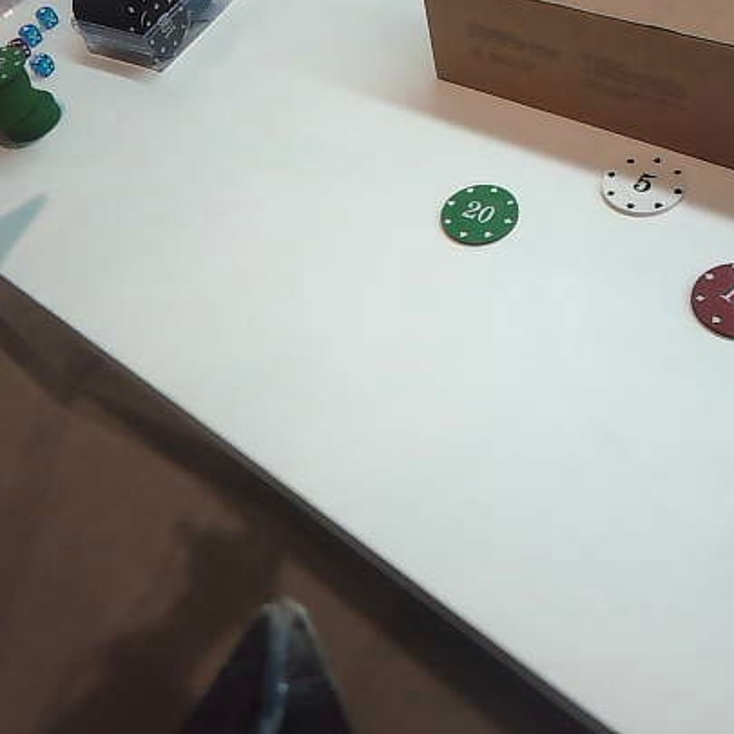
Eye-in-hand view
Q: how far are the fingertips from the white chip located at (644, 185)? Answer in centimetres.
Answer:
34.8 centimetres
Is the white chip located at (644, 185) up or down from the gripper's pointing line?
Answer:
down
